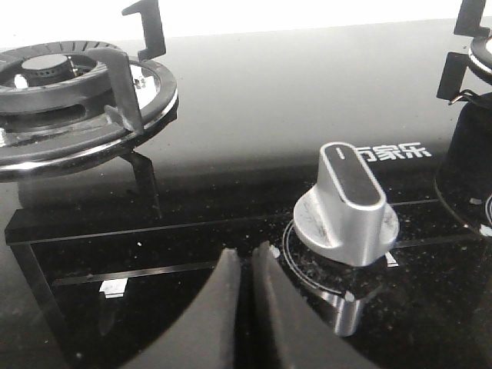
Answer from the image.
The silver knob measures 3.8 cm across.
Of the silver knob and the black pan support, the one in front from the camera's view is the silver knob.
